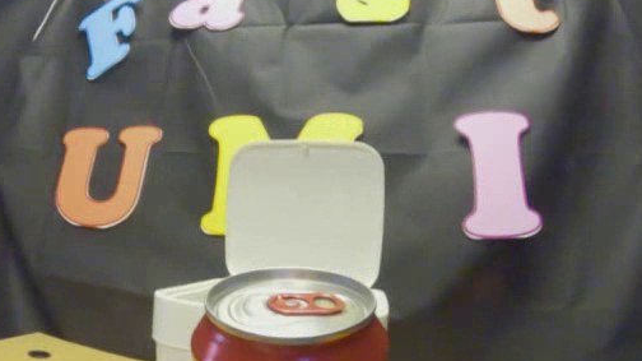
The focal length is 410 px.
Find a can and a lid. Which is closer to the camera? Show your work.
Can: at (292, 343), depth ~ 9.9 cm
Lid: at (303, 184), depth ~ 48.4 cm
Compare the depths: 9.9 < 48.4
Closer to the camera: can
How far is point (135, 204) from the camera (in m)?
0.92
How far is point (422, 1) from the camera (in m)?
0.88
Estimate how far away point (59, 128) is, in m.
1.01
